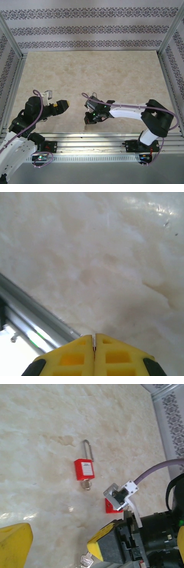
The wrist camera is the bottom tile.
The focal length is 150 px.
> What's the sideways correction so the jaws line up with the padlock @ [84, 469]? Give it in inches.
Just about 1.8 inches to the left.
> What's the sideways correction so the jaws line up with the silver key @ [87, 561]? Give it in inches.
Just about 1.4 inches to the left.
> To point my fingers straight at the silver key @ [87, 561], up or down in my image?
Direction: down.
